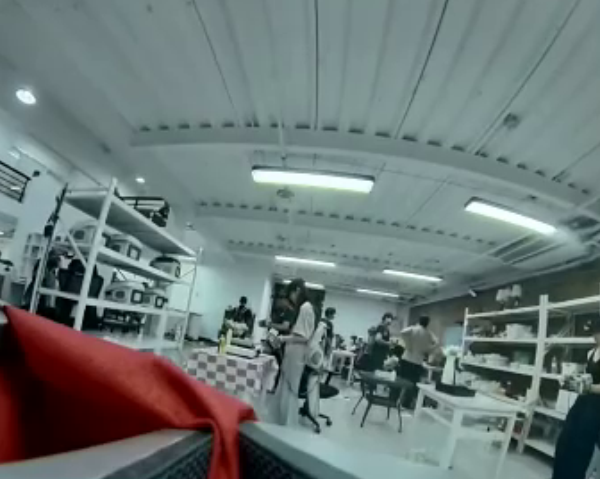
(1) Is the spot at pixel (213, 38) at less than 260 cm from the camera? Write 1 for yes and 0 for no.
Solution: 1
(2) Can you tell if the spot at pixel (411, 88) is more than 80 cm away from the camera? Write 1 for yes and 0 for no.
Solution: 1
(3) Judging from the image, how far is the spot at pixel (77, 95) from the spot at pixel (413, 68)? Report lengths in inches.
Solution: 109.0 in
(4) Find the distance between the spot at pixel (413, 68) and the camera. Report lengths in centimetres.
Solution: 181.3 cm
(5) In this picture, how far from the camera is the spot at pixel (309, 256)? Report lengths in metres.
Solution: 5.222 m
